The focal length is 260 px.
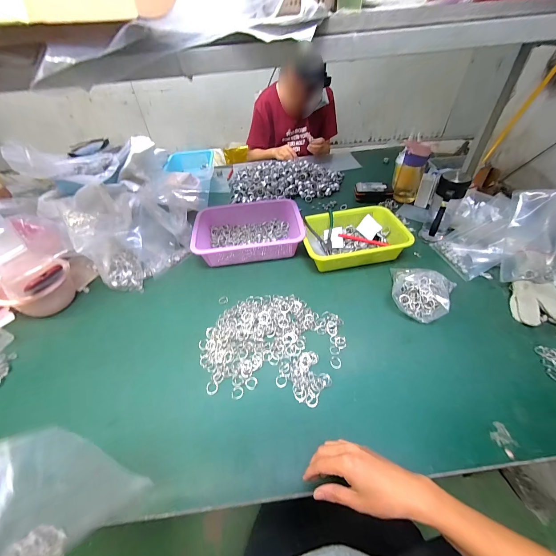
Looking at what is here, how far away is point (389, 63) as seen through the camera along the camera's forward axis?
1.80m

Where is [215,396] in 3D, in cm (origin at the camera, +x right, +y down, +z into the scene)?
(-11.4, 21.5, 47.0)

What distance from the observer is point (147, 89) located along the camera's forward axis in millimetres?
1707

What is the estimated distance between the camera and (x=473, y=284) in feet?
2.04

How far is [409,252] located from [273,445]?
1.896 feet

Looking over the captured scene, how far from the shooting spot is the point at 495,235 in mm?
660

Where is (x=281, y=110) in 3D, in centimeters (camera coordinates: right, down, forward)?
(1.5, -77.2, 119.3)

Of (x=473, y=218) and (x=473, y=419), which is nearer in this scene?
(x=473, y=419)

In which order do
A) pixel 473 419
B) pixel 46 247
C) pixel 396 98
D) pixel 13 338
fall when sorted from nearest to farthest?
pixel 473 419, pixel 13 338, pixel 46 247, pixel 396 98

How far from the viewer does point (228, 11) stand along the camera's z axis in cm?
33.9

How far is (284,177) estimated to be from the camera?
98.1cm

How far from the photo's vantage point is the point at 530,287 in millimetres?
575

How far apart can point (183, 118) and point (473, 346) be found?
7.072 feet

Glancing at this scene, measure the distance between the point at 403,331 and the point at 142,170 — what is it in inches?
38.37

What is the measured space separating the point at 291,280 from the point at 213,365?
0.28 meters

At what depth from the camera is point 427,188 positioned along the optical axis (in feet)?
2.73

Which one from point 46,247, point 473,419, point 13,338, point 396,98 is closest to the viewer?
point 473,419

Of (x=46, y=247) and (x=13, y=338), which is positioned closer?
(x=13, y=338)

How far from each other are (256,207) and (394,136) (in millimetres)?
1914

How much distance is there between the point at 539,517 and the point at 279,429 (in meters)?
1.06

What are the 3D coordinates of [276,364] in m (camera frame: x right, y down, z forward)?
(-0.003, 0.168, 0.502)

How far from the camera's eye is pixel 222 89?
5.765 feet
